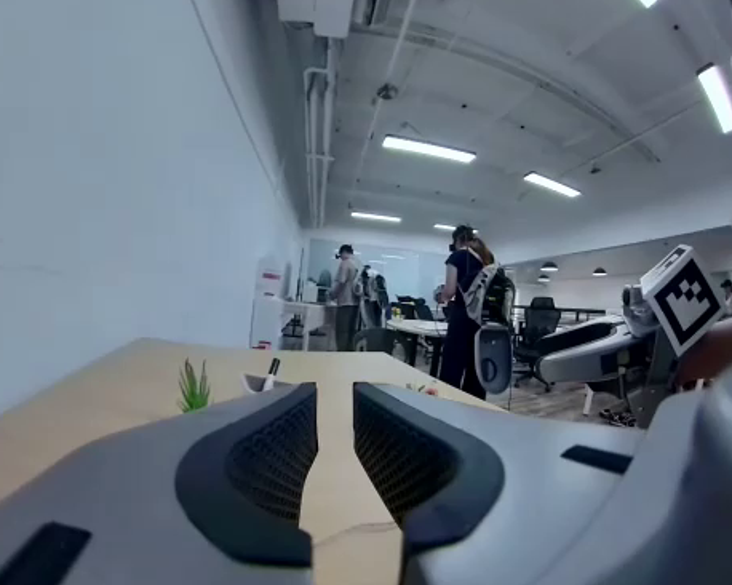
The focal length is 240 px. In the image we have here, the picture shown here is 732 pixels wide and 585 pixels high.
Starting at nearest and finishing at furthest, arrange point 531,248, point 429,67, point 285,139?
point 429,67, point 285,139, point 531,248

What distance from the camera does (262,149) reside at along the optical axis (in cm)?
196.8

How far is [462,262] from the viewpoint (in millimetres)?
1811

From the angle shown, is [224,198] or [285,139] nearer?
[224,198]

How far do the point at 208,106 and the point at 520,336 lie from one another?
4257mm

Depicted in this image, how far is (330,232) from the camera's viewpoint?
5.012 metres

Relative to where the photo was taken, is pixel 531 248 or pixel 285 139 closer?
pixel 285 139

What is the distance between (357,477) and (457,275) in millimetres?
1714

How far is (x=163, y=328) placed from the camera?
883 mm

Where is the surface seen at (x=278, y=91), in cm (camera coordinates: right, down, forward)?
(-91.9, -222.9, 203.1)

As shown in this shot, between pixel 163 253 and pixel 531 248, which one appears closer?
pixel 163 253

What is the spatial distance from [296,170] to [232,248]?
2.728 m

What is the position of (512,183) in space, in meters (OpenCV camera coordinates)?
(3.209, -2.254, 4.555)

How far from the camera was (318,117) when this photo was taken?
7.185ft

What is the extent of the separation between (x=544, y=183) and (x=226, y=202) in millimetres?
4318

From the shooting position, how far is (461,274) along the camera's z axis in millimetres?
1814

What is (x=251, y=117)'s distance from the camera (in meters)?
1.508

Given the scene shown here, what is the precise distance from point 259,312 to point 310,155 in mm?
2194

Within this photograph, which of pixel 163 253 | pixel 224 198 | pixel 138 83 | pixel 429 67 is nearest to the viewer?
pixel 138 83

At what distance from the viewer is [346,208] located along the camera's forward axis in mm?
5107

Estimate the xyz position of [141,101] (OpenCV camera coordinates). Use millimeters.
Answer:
(-757, -645, 458)

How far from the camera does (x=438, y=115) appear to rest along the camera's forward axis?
3.047 metres

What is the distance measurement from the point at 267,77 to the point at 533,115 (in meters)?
3.578
